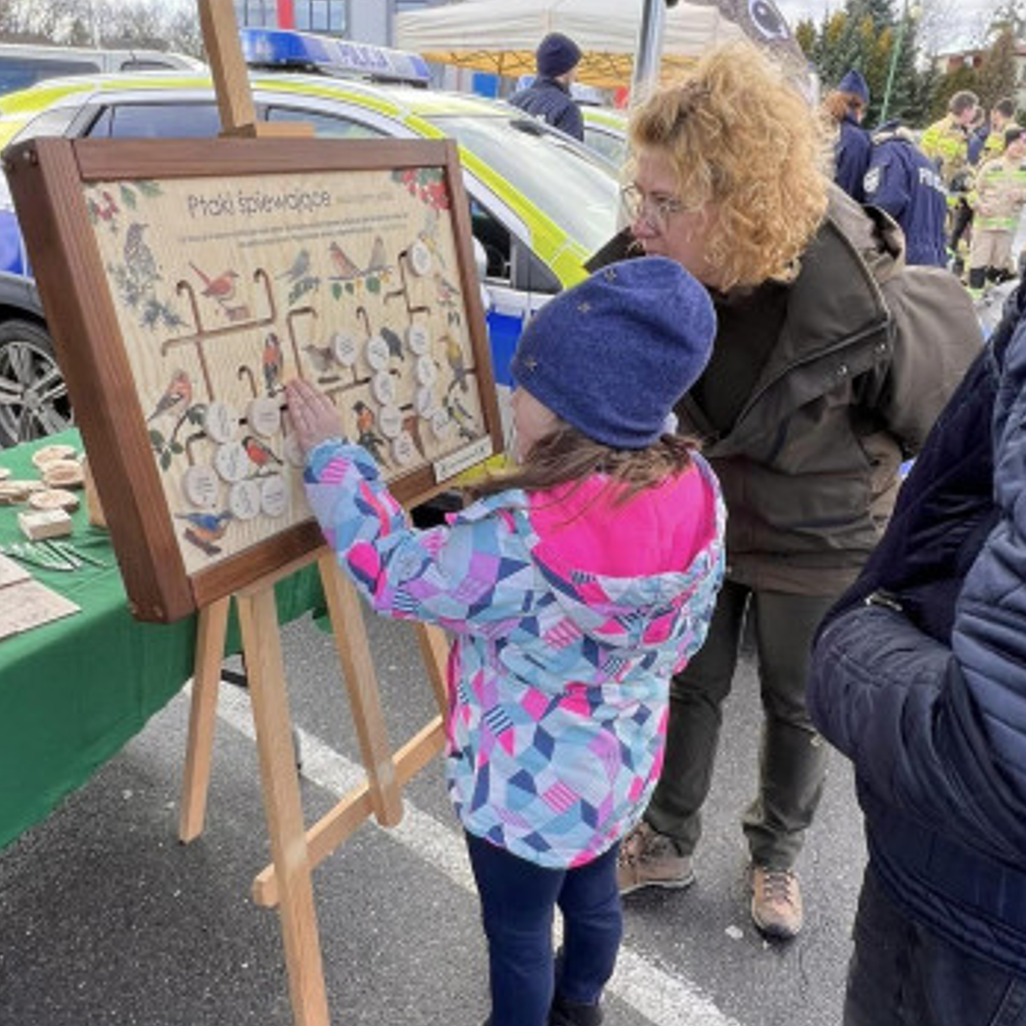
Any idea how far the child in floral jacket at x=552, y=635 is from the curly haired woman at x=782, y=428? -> 73 centimetres
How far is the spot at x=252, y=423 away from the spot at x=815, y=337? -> 93 centimetres
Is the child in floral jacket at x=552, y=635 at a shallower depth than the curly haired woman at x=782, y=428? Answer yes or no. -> Yes
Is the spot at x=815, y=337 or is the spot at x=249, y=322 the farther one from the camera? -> The spot at x=815, y=337
